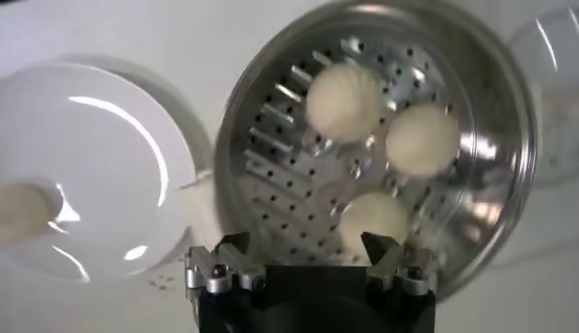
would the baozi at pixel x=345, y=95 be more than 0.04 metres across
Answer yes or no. Yes
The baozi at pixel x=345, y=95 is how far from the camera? 0.260 metres
